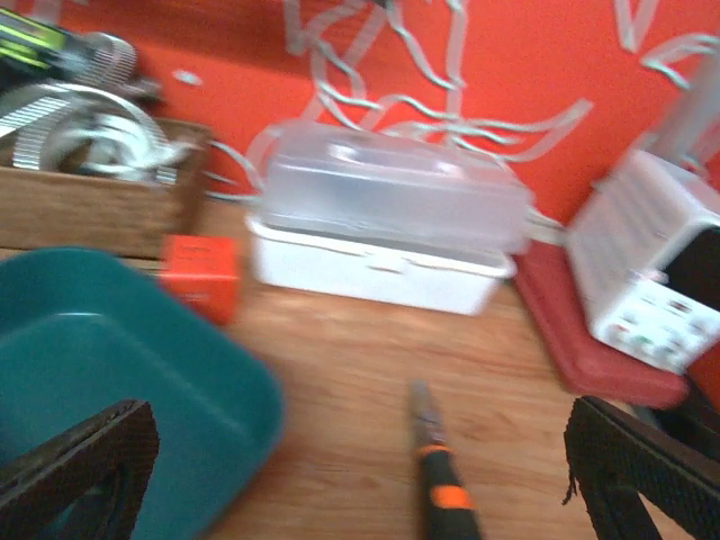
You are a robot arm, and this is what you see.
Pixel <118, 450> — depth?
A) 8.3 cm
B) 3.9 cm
A
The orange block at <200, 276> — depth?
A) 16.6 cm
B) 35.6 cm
B
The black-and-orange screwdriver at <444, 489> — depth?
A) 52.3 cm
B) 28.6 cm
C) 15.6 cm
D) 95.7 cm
B
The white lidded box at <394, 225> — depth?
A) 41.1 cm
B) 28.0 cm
A
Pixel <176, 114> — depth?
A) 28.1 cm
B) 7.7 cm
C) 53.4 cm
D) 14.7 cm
C
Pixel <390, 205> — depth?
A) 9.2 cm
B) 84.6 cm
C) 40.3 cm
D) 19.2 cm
C
